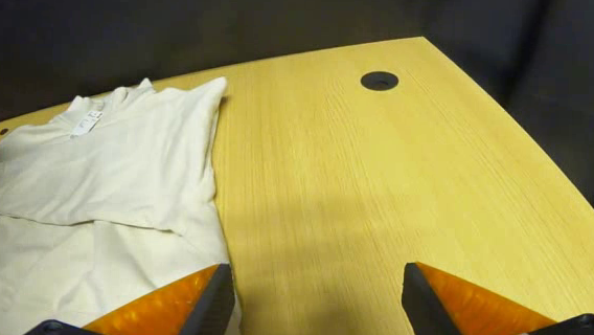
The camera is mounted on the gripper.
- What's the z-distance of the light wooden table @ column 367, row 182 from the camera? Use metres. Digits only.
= 0.320
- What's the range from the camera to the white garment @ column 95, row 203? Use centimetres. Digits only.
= 32.1
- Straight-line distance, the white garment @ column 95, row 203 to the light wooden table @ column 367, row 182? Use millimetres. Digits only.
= 292
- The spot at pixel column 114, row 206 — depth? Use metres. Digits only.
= 0.318
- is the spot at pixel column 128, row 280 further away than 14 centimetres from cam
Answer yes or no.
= yes
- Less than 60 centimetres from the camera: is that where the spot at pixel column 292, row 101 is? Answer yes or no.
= yes
